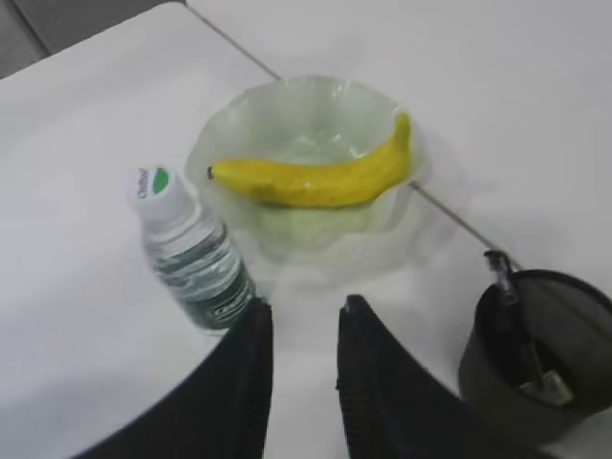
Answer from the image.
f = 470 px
If the hand keeps moving straight where it points, how far until the fingertips are level with the eraser at pixel 547,385 in cm? -> About 14.3 centimeters.
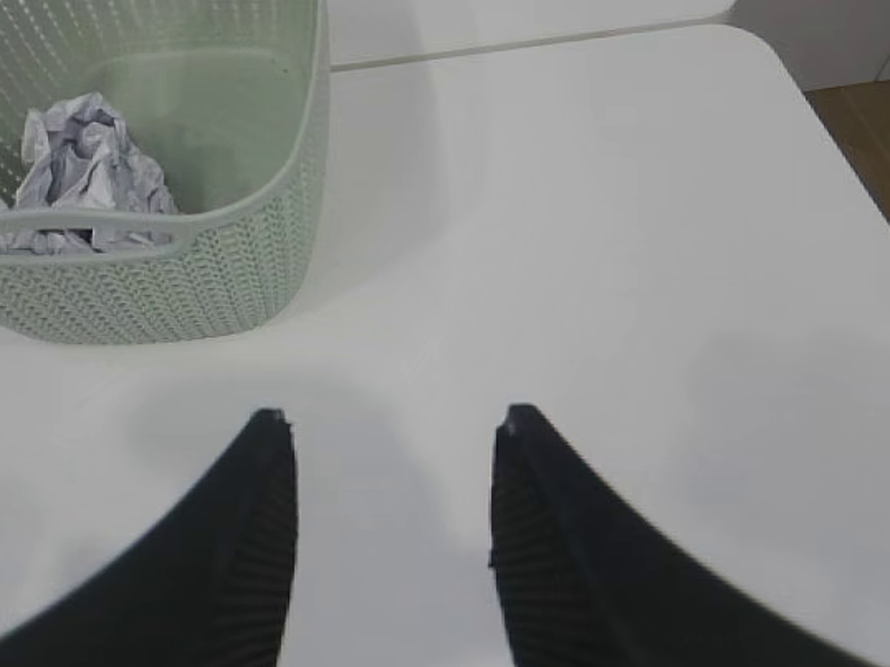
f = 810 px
If the hand keeps moving straight where it points, how far until the fingertips are level with the green basket at pixel 196,283 in cm? -> About 14.9 centimeters.
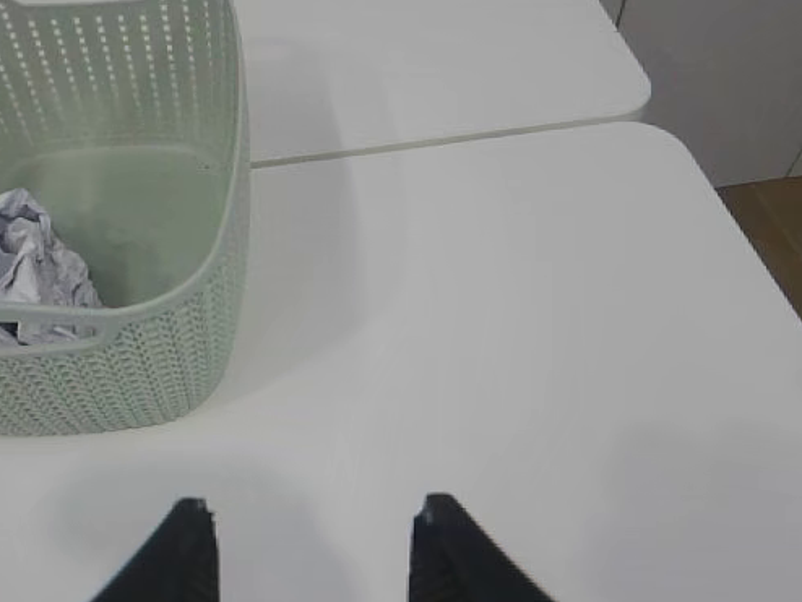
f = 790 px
If the hand keeps moving straight where it points, how far until the fingertips are level with the basket at pixel 39,383 in cm? -> About 14.8 centimeters.
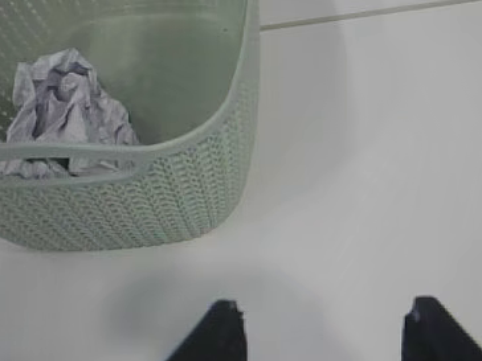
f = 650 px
If the hand keeps moving straight where it points, how far until the fingertips are level with the crumpled paper ball at pixel 58,113 in cm? -> About 21.4 centimeters.
